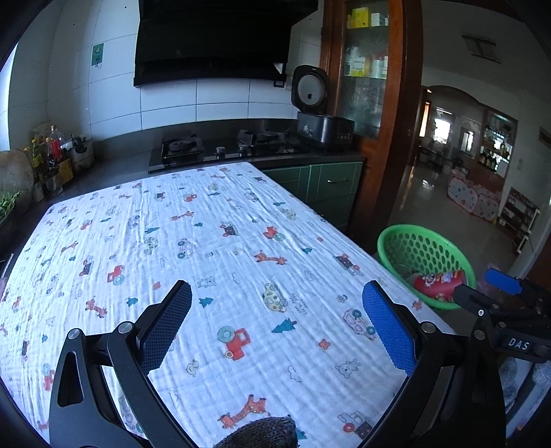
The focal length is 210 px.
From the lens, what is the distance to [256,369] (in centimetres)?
18.0

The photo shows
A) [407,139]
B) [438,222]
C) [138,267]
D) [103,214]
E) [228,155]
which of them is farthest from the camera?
[438,222]

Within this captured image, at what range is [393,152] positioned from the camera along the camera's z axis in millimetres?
1032

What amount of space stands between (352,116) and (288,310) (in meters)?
1.335

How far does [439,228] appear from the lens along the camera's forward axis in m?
1.978

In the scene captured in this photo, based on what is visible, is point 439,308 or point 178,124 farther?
point 178,124

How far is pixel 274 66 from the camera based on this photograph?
1.054 m

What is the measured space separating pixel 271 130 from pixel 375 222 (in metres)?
0.918

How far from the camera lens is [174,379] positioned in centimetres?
15.4

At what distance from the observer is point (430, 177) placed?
379.3 cm

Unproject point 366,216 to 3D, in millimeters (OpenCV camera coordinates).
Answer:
(566, -35, 1267)

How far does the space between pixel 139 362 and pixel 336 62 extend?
5.280ft

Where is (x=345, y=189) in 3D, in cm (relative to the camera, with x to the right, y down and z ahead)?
(39.0, -19.0, 116.4)

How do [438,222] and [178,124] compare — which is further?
[438,222]

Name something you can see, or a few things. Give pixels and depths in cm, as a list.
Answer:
- basket [423,248]: 47.7 cm
- patterned cloth [206,248]: 33.6 cm
- red cup [435,284]: 29.6 cm

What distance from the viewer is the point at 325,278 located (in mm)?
300

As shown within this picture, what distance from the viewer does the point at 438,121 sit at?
3.819 metres

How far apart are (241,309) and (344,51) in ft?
5.131
